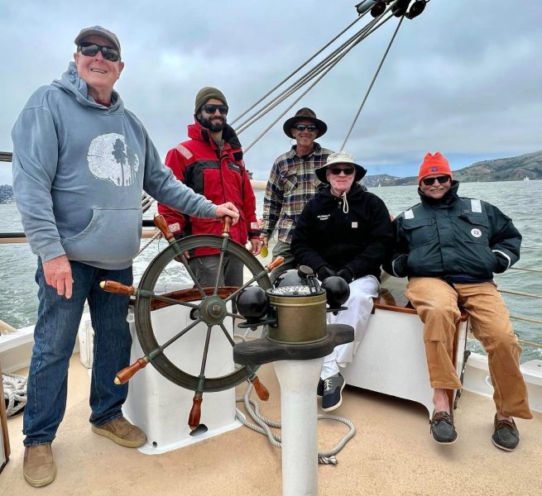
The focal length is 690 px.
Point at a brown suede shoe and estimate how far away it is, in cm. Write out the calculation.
Position in the image: (122, 432)
Edge pixels: (93, 426), (146, 440)
Size in pixels = √((146 - 93)² + (440 - 426)²) = 55 px
Actual size ≈ 24.7 cm
Depth = focal length · actual size / size in pixels = 690 · 24.7 / 55 = 309.9 cm
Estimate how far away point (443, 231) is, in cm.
349.3
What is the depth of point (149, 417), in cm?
307.7
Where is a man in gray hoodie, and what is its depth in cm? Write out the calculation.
Position in the image: (84, 234)
Edge pixels: (48, 482), (98, 26)
Size in pixels = √((98 - 48)² + (482 - 26)²) = 459 px
Actual size ≈ 188.1 cm
Depth = focal length · actual size / size in pixels = 690 · 188.1 / 459 = 282.8 cm
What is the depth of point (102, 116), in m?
2.858
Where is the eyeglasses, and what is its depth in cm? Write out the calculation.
Position in the image: (97, 48)
Edge pixels: (79, 46), (120, 55)
Size in pixels = √((120 - 79)² + (55 - 46)²) = 42 px
Actual size ≈ 16.7 cm
Depth = focal length · actual size / size in pixels = 690 · 16.7 / 42 = 274.4 cm
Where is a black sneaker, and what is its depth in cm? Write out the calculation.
Position in the image: (506, 435)
Edge pixels: (496, 414), (511, 450)
Size in pixels = √((511 - 496)² + (450 - 414)²) = 39 px
Actual size ≈ 17.9 cm
Depth = focal length · actual size / size in pixels = 690 · 17.9 / 39 = 316.7 cm
